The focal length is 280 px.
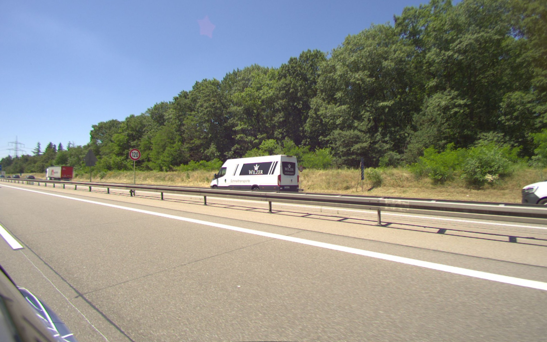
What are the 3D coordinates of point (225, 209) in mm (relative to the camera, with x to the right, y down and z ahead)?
(-1754, 1549, 11381)

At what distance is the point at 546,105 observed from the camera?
1230 inches

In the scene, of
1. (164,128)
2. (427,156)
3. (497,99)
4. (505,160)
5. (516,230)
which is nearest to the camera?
(516,230)

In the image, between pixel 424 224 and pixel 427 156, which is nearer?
pixel 424 224

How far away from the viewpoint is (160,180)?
188ft

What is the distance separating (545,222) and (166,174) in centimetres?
6087

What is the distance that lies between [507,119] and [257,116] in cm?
4905

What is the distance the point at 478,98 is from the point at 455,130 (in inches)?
219

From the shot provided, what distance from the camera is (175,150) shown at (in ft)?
226

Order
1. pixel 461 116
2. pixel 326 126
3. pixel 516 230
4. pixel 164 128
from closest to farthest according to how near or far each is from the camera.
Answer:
pixel 516 230, pixel 461 116, pixel 326 126, pixel 164 128

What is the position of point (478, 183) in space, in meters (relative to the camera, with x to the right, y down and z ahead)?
(17.03, 1.04, 23.16)

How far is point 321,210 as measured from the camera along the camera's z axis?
11285 millimetres

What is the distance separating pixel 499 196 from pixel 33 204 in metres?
30.2

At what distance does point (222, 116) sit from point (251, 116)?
27.6 feet

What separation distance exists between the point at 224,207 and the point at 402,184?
2065 cm

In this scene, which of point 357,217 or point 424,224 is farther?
point 357,217

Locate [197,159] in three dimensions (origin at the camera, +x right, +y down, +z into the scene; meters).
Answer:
(-18.04, -2.68, 71.74)

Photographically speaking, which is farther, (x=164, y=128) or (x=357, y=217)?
(x=164, y=128)

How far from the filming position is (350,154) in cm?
3901

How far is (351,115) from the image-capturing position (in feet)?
137

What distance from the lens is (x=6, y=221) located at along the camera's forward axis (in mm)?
8949

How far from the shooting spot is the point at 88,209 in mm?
11783

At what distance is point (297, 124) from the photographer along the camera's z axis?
52.5 m
